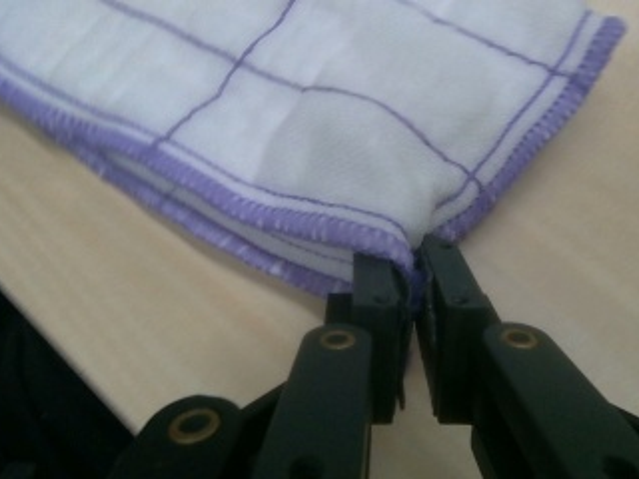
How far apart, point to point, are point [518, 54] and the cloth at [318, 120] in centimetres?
approx. 6.3 centimeters

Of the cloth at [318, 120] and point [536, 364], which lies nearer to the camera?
point [536, 364]

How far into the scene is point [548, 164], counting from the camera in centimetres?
approx. 12.8 centimeters

